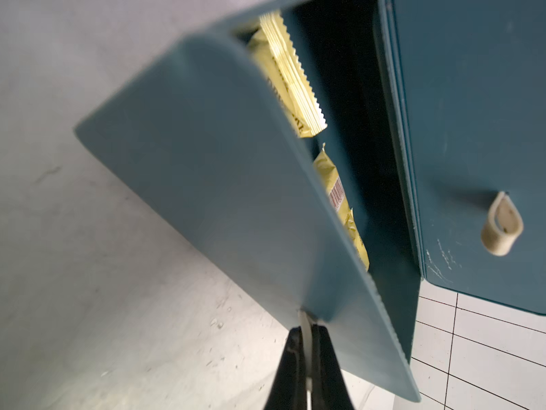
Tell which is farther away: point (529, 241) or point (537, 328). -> point (537, 328)
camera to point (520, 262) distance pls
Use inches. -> 4.1
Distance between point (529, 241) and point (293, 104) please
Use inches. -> 4.9
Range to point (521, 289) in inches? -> 4.6
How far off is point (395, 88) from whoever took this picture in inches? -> 3.1
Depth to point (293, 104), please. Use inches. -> 4.3
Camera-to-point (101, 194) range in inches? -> 3.4
